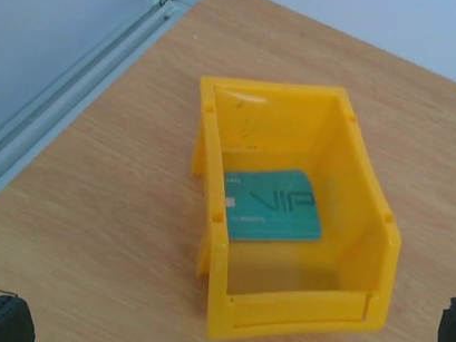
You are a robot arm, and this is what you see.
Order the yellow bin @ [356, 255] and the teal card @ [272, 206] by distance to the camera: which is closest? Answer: the yellow bin
